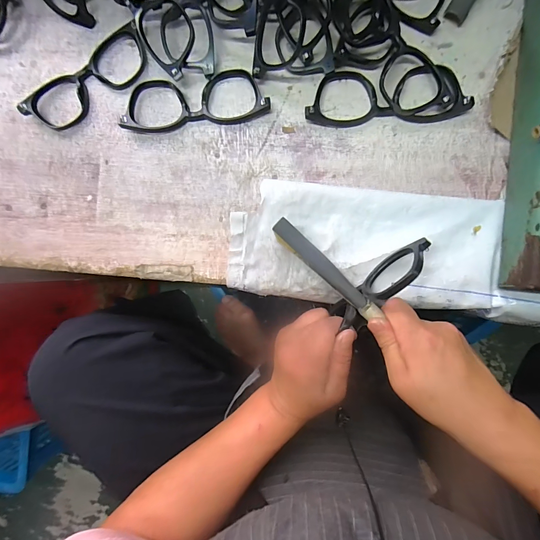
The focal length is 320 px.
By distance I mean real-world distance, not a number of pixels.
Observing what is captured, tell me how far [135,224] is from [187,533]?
0.268 metres

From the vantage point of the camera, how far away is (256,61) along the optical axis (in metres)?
0.285

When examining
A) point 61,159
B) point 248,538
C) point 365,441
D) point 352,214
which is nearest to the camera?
point 248,538

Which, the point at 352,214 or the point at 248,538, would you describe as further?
the point at 352,214

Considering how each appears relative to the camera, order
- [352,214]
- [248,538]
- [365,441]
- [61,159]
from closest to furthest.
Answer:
1. [248,538]
2. [352,214]
3. [61,159]
4. [365,441]

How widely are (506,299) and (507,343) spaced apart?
2.871ft

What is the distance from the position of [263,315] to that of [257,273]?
1.092 feet

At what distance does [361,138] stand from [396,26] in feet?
0.319

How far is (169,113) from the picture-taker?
0.307 meters

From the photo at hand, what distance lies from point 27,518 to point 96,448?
4.561 ft

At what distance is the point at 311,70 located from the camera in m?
0.295

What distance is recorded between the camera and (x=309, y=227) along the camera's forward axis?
11.38 inches

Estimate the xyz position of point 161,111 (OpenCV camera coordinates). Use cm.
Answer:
(-10.6, -15.4, 30.9)

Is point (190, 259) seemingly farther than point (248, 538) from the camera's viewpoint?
Yes

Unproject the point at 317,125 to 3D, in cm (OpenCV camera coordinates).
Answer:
(4.4, -13.4, 29.5)

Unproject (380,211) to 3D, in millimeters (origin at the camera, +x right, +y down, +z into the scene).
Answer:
(98, -52, 283)

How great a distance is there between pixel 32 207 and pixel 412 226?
1.202 feet

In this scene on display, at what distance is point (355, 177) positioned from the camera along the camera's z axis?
0.292 meters

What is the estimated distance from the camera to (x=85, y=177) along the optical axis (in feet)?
1.031

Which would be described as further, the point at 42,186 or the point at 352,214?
the point at 42,186

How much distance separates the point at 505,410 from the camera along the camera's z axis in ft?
0.721

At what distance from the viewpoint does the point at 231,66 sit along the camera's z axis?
11.90 inches

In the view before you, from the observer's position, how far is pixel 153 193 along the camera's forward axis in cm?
30.8
